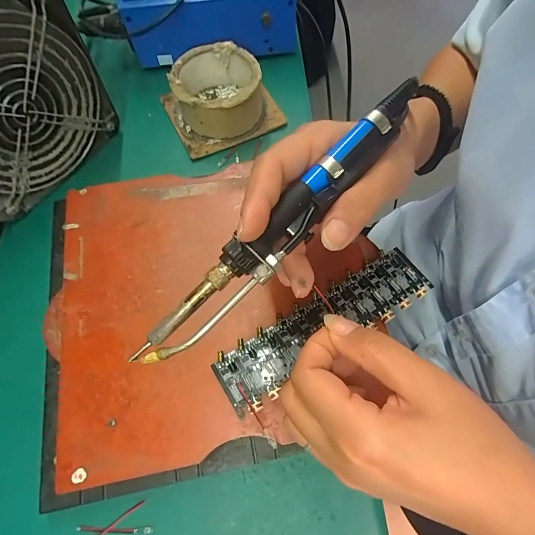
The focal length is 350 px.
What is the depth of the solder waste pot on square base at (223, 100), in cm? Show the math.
Edges: (193, 49), (240, 143)
True size: about 11.0 cm
Apparent size = sqrt((240 - 193)^2 + (143 - 49)^2) = 105 px
Depth = focal length * true size / apparent size = 350 * 11.0 / 105 = 36.7 cm
